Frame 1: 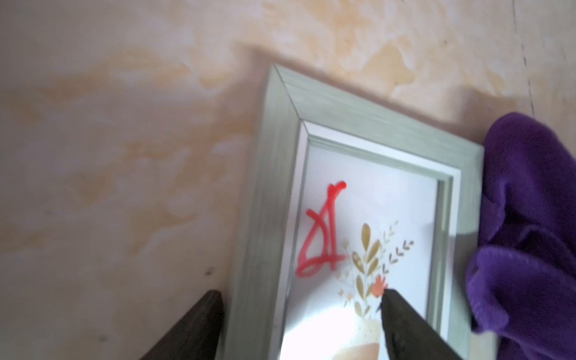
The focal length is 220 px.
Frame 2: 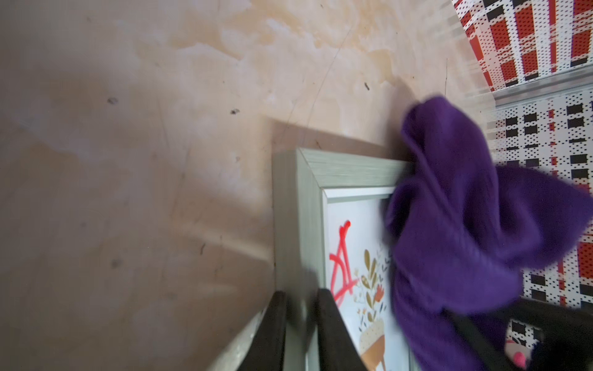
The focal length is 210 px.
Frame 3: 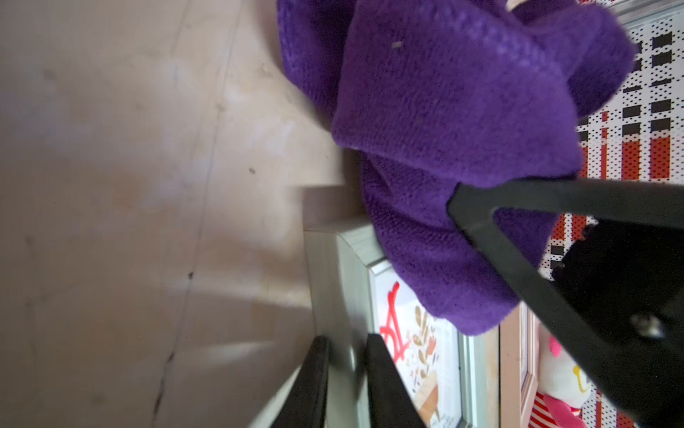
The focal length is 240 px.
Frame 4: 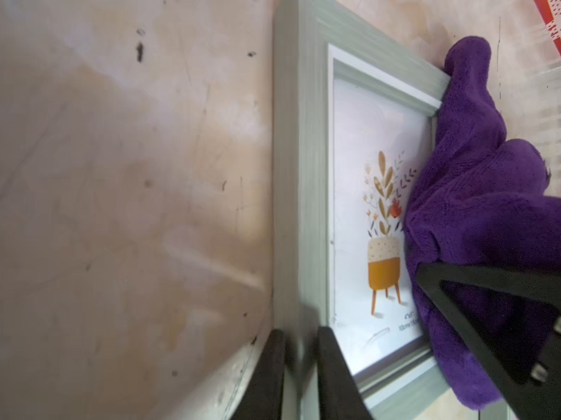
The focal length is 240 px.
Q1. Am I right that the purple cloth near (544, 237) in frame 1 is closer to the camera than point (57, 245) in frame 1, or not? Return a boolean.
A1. false

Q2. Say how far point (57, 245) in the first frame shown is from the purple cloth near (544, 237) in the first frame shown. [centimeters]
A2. approximately 24.8 centimetres

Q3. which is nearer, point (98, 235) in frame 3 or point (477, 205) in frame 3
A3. point (98, 235) in frame 3

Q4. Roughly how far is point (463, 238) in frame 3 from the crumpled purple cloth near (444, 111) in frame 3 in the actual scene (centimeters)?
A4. approximately 4.8 centimetres

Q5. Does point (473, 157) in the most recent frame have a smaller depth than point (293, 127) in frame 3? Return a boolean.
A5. false

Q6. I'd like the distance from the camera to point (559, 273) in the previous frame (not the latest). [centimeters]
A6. approximately 10.0 centimetres

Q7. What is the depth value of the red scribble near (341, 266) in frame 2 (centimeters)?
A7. approximately 12.6 centimetres

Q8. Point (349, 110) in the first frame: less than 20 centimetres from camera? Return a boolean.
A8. true

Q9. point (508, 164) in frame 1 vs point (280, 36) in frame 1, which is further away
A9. point (508, 164) in frame 1

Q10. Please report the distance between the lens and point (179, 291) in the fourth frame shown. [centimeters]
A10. approximately 8.6 centimetres

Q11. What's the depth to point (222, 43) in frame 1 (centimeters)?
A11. approximately 9.7 centimetres

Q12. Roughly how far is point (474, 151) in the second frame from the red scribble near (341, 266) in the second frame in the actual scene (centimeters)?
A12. approximately 11.2 centimetres

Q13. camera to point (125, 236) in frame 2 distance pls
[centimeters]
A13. approximately 6.6 centimetres

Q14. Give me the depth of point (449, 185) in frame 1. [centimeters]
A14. approximately 13.7 centimetres

